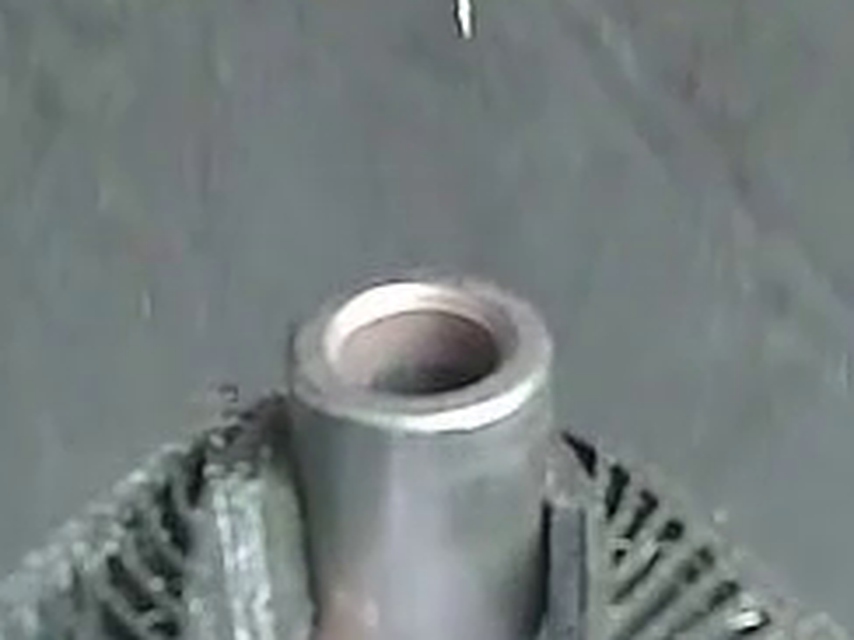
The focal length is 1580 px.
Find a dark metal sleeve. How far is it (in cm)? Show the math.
Pixel: (421, 515)
Edge pixels: (306, 533), (544, 533)
Span in pixels = 544 - 306 = 238 px
Real span: about 1.8 cm
Distance from the camera = focal length * real span / span in pixels = 1580 * 1.8 / 238 = 11.9 cm
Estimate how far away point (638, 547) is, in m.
0.112
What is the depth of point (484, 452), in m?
0.113
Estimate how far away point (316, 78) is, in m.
0.252
